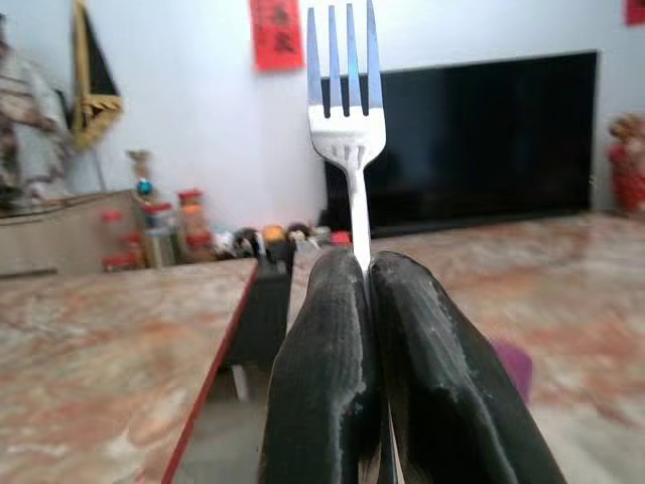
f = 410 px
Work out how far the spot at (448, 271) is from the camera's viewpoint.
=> Approx. 83.0 cm.
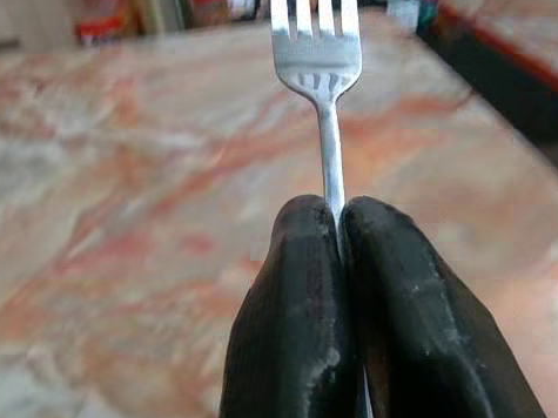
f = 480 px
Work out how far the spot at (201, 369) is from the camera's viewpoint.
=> Approx. 24.8 cm.
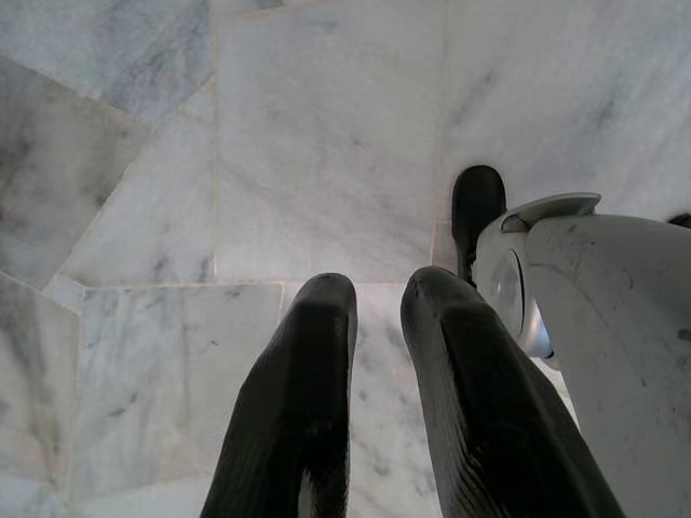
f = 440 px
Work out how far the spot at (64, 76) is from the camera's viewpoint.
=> Approx. 67.4 cm.
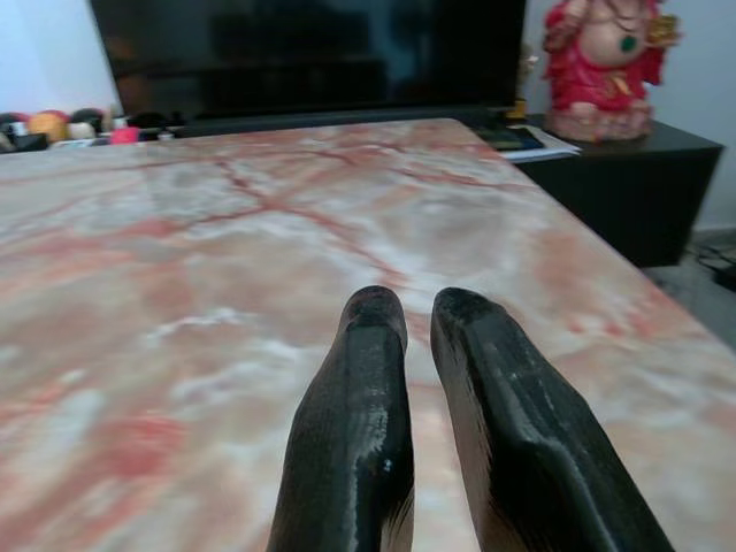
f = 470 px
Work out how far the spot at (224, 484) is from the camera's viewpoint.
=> Approx. 21.8 cm.
